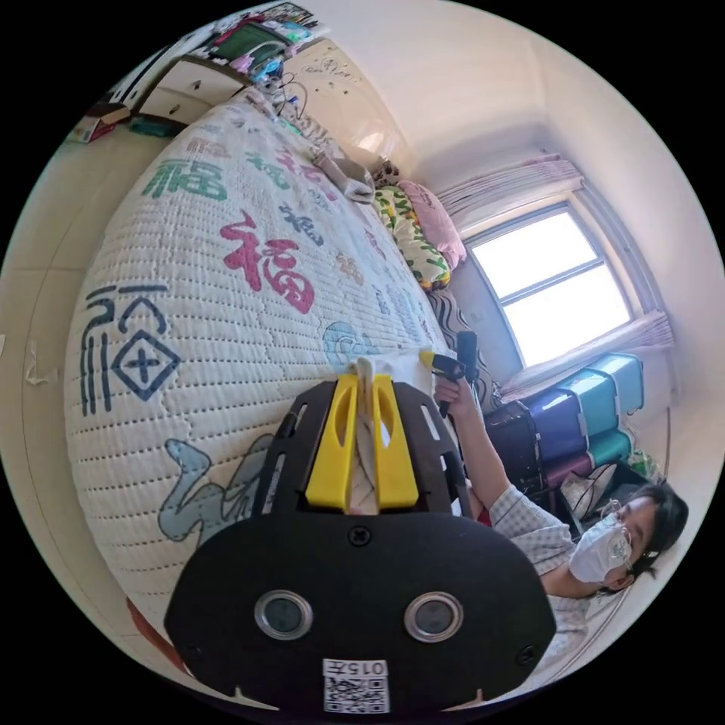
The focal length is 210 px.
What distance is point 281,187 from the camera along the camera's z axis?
27.1cm

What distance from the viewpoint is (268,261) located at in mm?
187

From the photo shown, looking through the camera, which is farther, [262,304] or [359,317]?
[359,317]

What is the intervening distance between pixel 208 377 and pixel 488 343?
2.102 metres

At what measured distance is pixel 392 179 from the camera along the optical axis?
5.040 feet

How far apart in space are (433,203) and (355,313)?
186.9cm

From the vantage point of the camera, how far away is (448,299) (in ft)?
5.370

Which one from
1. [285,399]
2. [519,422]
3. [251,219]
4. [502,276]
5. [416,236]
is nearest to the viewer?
[285,399]

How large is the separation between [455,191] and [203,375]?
8.929ft

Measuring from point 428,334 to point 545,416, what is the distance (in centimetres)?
106.1

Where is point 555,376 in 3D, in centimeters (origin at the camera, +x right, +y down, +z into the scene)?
(158.6, 6.2, 133.3)

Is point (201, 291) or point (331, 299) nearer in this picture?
point (201, 291)

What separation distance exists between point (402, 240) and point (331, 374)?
5.117 feet

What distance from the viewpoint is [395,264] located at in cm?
79.8

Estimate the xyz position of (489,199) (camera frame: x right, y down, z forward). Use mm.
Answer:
(1301, -1758, 1543)

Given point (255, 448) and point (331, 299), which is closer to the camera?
point (255, 448)

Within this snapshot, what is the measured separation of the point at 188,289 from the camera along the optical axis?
0.348ft

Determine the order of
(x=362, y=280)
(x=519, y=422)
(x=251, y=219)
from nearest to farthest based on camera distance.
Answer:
1. (x=251, y=219)
2. (x=362, y=280)
3. (x=519, y=422)

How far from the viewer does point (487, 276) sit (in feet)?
5.924

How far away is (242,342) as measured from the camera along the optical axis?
135 mm

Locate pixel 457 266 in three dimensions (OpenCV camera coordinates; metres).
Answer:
(0.920, -1.013, 1.849)

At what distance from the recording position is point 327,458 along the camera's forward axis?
0.073 m

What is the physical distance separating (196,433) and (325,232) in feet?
1.236
